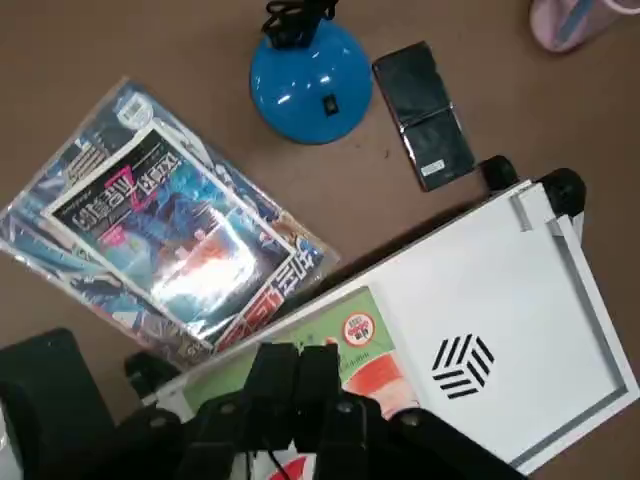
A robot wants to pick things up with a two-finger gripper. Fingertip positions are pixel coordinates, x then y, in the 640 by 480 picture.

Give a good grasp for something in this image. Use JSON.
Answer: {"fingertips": [[312, 114], [341, 104]]}

